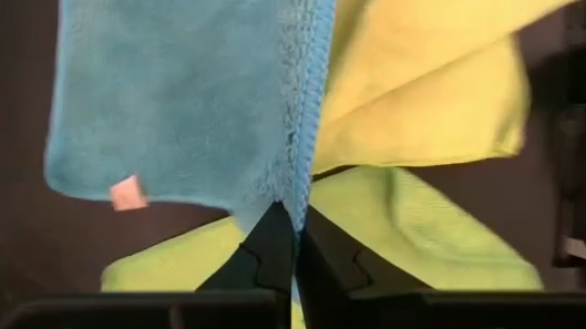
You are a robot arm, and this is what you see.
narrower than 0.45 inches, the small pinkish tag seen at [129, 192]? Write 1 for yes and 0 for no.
0
